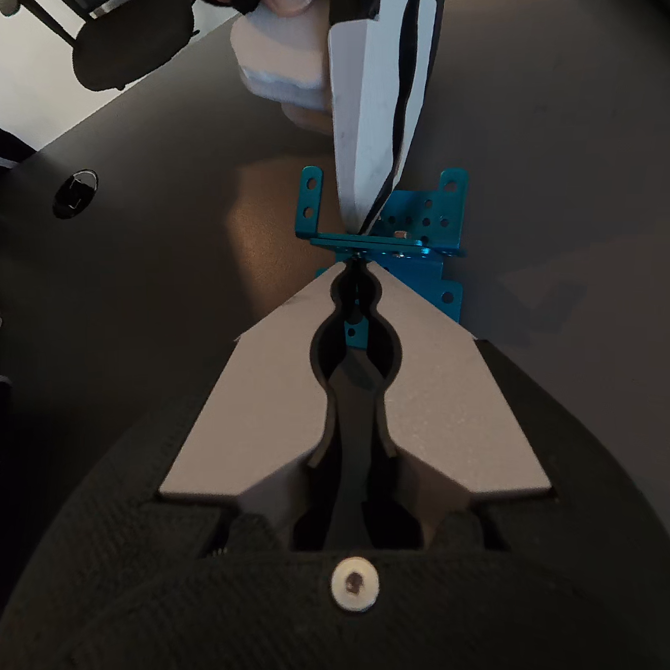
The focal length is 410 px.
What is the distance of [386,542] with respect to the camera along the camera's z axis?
13.7 centimetres

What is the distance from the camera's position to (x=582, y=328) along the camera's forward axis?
5.10 inches

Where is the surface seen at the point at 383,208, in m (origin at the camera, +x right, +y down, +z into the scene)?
(0.020, -0.050, 0.153)

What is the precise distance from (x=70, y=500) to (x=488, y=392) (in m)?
0.074

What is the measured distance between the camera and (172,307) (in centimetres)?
20.0

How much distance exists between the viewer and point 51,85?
188.6 cm

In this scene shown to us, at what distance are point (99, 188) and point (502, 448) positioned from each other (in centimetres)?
26.9

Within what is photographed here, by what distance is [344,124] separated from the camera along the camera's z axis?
4.88 inches

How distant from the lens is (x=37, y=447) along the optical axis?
207 mm

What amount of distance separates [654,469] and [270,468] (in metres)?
0.111

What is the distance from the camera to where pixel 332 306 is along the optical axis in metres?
0.108

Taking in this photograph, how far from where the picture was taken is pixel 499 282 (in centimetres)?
14.4

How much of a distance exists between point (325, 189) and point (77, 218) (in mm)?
161

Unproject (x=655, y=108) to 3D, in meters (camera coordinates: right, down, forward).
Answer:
(0.120, -0.085, 0.137)

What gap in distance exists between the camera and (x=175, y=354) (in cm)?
19.2

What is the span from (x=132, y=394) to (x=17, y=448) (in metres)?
0.067

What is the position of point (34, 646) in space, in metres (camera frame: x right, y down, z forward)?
(-0.035, 0.036, 0.055)

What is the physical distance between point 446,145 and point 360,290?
0.292ft
